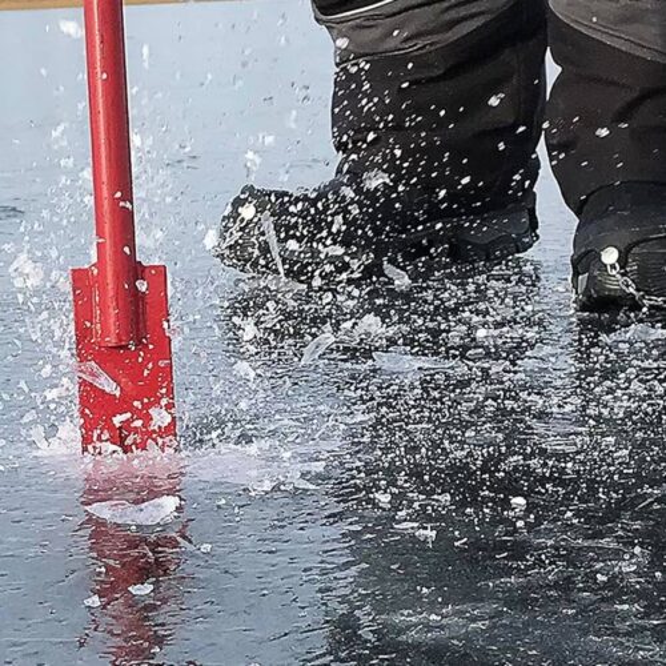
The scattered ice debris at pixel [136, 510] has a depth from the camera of 1.82 m.
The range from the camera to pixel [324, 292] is 2.52 m.
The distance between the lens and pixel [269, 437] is 1.98 m.
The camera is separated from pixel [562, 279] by 2.55 m.
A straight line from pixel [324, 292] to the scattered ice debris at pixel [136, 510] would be 0.74 m long.
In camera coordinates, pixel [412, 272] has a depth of 2.62 m.
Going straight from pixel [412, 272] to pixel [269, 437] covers 0.67 m.
